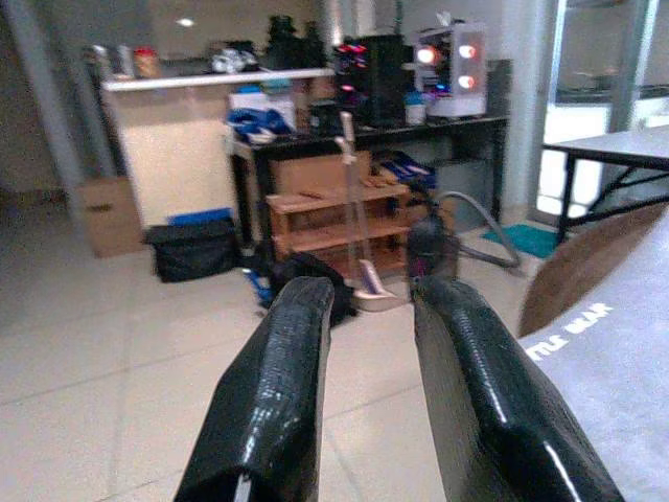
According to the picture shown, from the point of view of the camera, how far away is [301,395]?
58mm

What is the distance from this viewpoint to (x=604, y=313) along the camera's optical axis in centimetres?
55.9

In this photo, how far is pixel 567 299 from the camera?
0.669 metres

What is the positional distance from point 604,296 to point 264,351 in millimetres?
635

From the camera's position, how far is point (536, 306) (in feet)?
2.329

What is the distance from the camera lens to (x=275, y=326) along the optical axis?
70mm

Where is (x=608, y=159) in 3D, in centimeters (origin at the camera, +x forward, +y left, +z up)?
(103.3, -64.9, 22.1)

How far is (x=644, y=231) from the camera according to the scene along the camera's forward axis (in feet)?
2.220

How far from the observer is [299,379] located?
6.0cm

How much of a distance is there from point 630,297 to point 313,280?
23.52 inches

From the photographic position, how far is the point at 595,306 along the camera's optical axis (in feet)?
1.883

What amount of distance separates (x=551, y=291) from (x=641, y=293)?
15.2cm

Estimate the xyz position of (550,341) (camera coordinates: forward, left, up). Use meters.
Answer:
(0.564, -0.277, -0.121)

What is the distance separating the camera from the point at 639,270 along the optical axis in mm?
580

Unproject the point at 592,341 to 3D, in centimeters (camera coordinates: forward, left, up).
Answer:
(53.7, -31.6, -11.5)
